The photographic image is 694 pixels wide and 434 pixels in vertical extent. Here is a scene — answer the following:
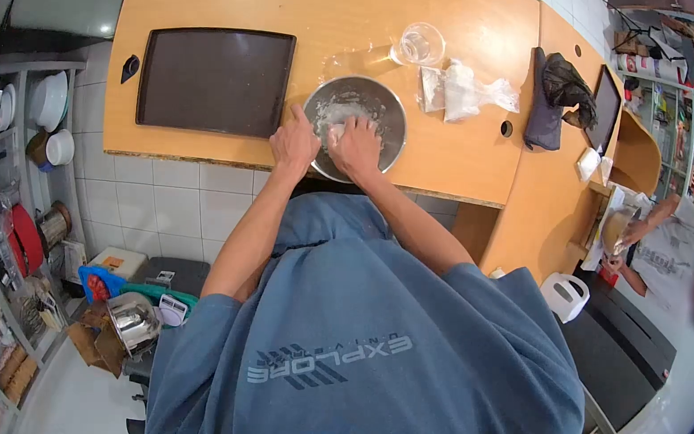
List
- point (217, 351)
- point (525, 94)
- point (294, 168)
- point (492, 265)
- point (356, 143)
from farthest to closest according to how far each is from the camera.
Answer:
point (492, 265), point (525, 94), point (356, 143), point (294, 168), point (217, 351)

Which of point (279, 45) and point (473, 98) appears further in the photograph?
point (473, 98)

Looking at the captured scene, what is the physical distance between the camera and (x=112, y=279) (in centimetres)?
102.7

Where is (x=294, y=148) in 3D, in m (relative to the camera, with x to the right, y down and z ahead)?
(-0.093, -0.122, 0.471)

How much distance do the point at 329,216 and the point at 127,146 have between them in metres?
0.55

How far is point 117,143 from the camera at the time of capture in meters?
0.50

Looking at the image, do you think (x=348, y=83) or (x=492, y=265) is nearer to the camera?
(x=348, y=83)

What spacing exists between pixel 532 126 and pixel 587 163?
395 mm

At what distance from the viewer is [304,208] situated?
529 millimetres

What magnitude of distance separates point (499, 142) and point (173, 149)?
85.8cm

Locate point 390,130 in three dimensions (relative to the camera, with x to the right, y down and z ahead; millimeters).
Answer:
(96, -190, 576)

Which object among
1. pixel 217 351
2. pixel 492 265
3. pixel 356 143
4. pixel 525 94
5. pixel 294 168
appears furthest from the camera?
pixel 492 265

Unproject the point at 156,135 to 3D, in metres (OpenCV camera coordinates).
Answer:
(-0.457, -0.193, 0.516)

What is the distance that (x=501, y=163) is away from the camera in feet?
2.27

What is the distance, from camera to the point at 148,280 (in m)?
1.07

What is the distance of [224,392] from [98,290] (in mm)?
1479

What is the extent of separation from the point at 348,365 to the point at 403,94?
22.90 inches

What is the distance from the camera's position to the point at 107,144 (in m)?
0.50

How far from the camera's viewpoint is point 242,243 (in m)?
0.37

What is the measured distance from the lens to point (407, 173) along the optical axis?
674 millimetres

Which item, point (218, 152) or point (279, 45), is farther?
point (218, 152)

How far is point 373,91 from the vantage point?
0.54m

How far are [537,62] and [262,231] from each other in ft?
2.82
